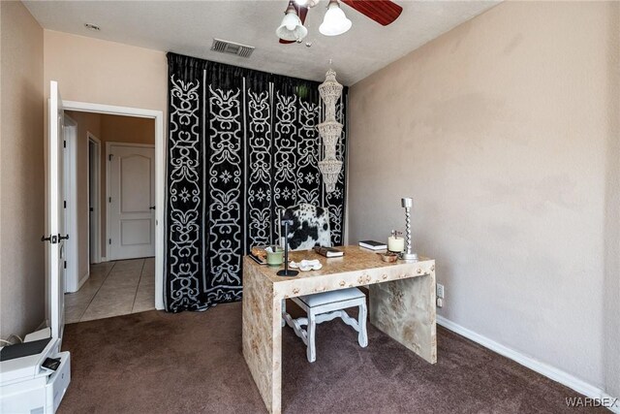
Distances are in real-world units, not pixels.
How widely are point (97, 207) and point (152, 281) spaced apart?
72.7 inches

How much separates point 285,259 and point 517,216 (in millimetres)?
1651

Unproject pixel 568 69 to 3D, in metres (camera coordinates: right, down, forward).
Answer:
(1.58, -0.84, 1.87)

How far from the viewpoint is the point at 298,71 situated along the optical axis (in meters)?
3.48

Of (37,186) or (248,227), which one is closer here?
(37,186)

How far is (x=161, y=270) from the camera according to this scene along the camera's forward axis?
3.12 m

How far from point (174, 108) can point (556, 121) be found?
124 inches

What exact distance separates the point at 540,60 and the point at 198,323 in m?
3.35

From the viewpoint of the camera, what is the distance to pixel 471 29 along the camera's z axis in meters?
2.42

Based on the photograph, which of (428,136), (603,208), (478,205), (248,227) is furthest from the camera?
(248,227)

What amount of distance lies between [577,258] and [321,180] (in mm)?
2552

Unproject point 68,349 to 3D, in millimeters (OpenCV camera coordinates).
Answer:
(-1843, 1086, 2324)

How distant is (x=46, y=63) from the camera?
2.69 metres

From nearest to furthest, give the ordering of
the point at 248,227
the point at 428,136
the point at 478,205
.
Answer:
the point at 478,205, the point at 428,136, the point at 248,227

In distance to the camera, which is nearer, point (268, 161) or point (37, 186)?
point (37, 186)

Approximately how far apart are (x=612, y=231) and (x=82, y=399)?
3155 millimetres

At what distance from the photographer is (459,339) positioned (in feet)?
8.09

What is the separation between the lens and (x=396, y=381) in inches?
76.4

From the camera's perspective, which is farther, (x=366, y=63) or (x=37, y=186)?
(x=366, y=63)

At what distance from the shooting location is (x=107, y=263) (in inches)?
200

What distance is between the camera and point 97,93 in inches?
113

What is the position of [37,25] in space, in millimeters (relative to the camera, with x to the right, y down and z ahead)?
(-2262, -1503, 2529)

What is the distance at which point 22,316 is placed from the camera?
226 cm
